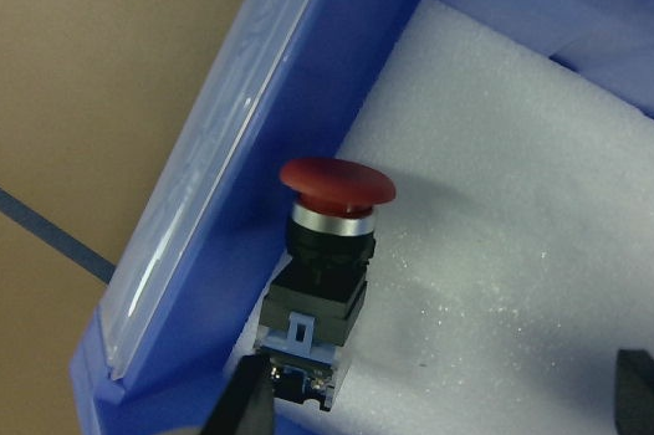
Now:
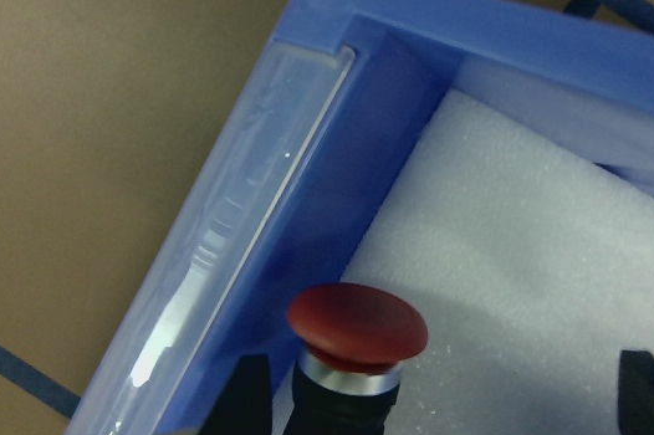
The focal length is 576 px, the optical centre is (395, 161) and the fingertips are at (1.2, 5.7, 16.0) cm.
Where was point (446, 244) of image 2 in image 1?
[420, 130]
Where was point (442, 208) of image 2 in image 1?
[416, 99]
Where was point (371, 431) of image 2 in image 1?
[349, 269]
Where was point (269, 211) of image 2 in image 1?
[262, 88]
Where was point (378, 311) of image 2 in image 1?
[355, 172]
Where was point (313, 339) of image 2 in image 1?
[300, 188]
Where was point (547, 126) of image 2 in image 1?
[507, 25]
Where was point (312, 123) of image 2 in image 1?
[295, 15]
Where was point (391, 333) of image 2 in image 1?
[365, 186]
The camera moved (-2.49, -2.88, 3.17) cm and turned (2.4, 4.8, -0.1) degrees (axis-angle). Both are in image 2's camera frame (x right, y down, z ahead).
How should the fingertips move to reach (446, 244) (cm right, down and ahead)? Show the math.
In image 1: (420, 130)
Lens distortion: small
Without the rotation = (420, 130) rotated by (-2.4, -4.8, 0.1) degrees = (372, 154)
Parallax in y = 154 - 244 = -90 px
Pixels from centre = 154 - 161 = -7 px
Depth = (focal length × move down - pixels from centre × move ahead) / parallax = (576 × (-2.88) - (-7) × 3.17) / (-90) = (-1658.88 - (-22.19)) / (-90) = -1636.69 / (-90) = 18.2 cm
Right of the camera = (x - centre x) × depth / focal length = (446 - 395) × 18.2 / 576 = 1.6 cm
Down from the camera = (y - centre y) × depth / focal length = (244 - 161) × 18.2 / 576 = 2.6 cm
Offset = (right, down, depth) - fingertips = (1.6, 2.6, 18.2) - (1.2, 5.7, 16.0) = (0.4, -3.1, 2.2) cm
Between the fingers? no
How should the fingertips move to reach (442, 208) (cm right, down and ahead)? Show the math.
In image 1: (416, 99)
Lens distortion: small
Without the rotation = (416, 99) rotated by (-2.4, -4.8, 0.1) degrees = (368, 123)
Parallax in y = 123 - 208 = -85 px
Pixels from centre = 123 - 161 = -38 px
Depth = (focal length × move down - pixels from centre × move ahead) / parallax = (576 × (-2.88) - (-38) × 3.17) / (-85) = (-1658.88 - (-120.46)) / (-85) = -1538.42 / (-85) = 18.1 cm
Right of the camera = (x - centre x) × depth / focal length = (442 - 395) × 18.1 / 576 = 1.5 cm
Down from the camera = (y - centre y) × depth / focal length = (208 - 161) × 18.1 / 576 = 1.5 cm
Offset = (right, down, depth) - fingertips = (1.5, 1.5, 18.1) - (1.2, 5.7, 16.0) = (0.3, -4.2, 2.1) cm
Between the fingers? no
